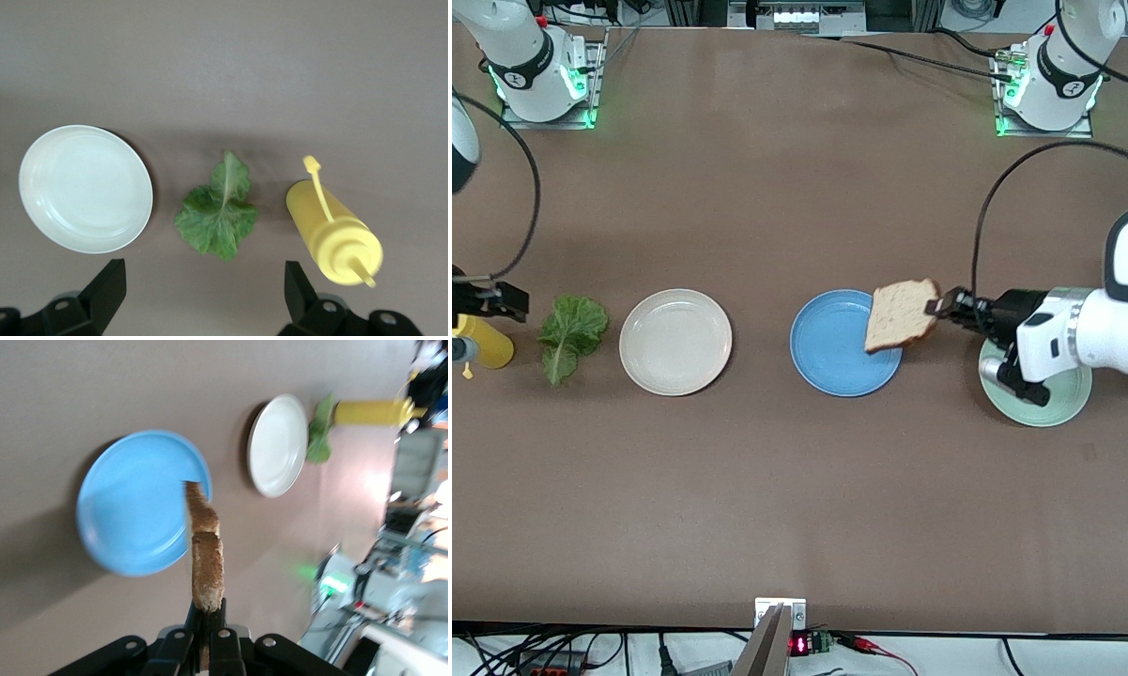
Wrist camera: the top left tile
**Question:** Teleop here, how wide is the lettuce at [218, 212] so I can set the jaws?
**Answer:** 5.5 inches.

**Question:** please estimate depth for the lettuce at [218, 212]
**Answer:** 15.9 inches.

